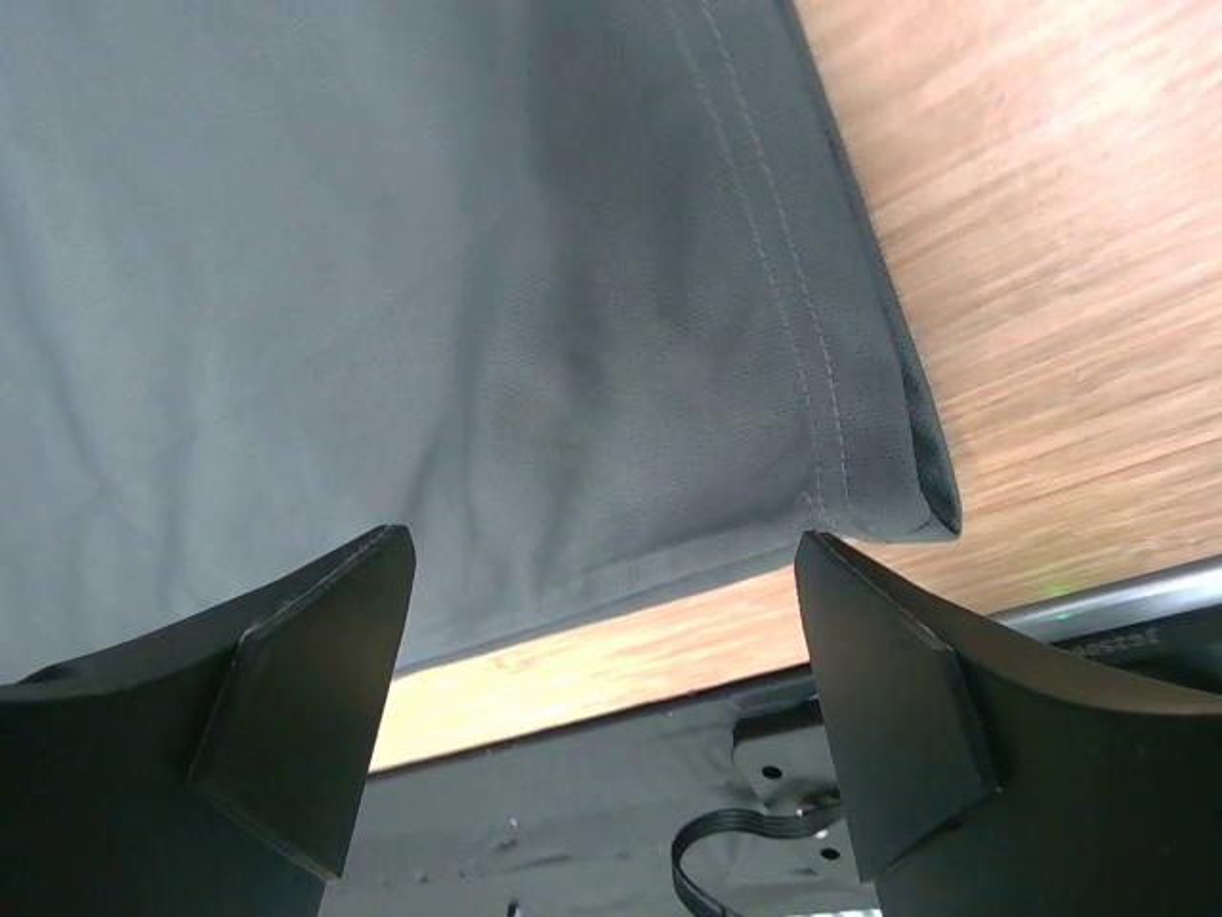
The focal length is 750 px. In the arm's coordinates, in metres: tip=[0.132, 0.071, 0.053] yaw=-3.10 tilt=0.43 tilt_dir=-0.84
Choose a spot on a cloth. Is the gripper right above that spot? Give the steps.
Cloth: pixel (510, 277)
Spot straight below the gripper: (655, 437)
Offset right in the image ≈ -0.036 m
Offset up in the image ≈ 0.039 m
Image right, in the arm's axes = (cos(yaw), sin(yaw)) = (cos(-3.10), sin(-3.10)) = (-0.999, -0.042)
Image up, in the arm's axes = (-sin(yaw), cos(yaw)) = (0.042, -0.999)
Move = offset right * image right + offset up * image up = -0.036 * (-0.999, -0.042) + 0.039 * (0.042, -0.999) = (0.038, -0.037) m
Goal = tip + move = (0.132, 0.071) + (0.038, -0.037) = (0.170, 0.034) m
Distance to move = sqrt(0.038^2 + (-0.037)^2) = 0.053 m
Lined up (within 0.02 m)? 0.053 >= 0.02, so no
